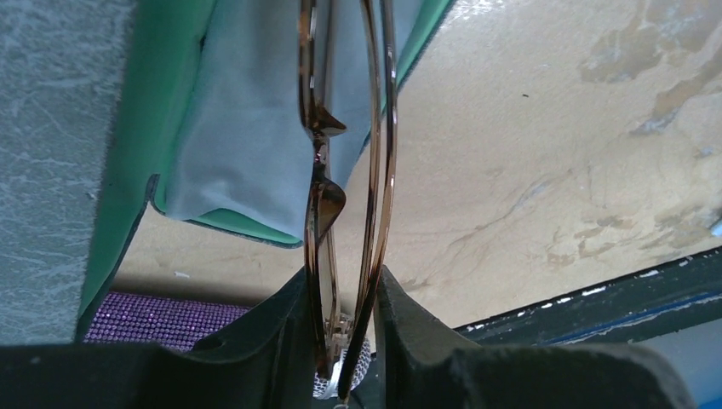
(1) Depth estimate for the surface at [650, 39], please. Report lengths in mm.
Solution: 152 mm.
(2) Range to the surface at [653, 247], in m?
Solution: 0.257 m.
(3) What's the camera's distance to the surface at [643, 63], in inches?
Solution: 6.2 in.
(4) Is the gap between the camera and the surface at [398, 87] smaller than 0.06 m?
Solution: Nope.
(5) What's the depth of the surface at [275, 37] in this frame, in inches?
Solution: 4.4 in.
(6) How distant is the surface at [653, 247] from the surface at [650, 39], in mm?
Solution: 167 mm.
